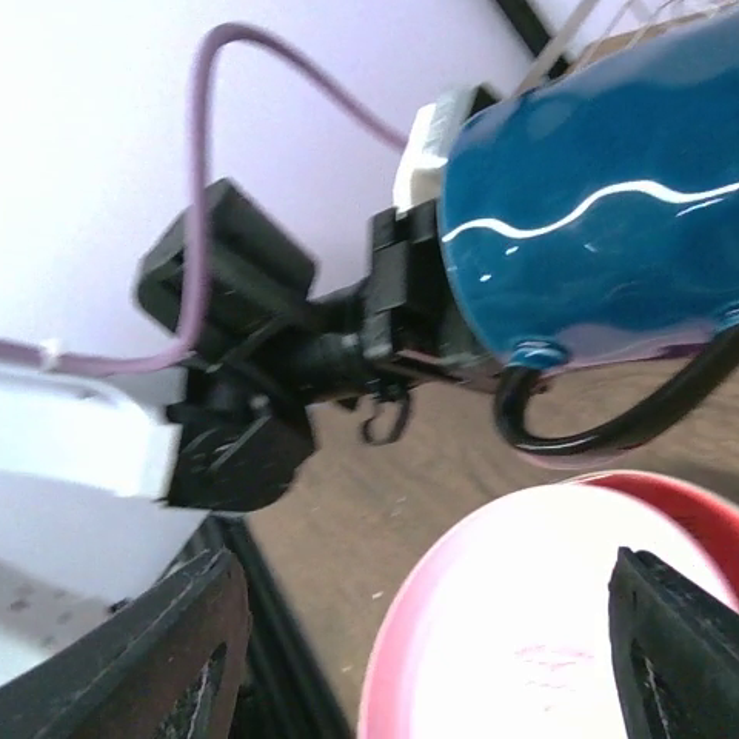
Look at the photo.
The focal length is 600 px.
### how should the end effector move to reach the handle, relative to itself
Go 2.3 inches to the right, 0.2 inches up and 2.0 inches forward.

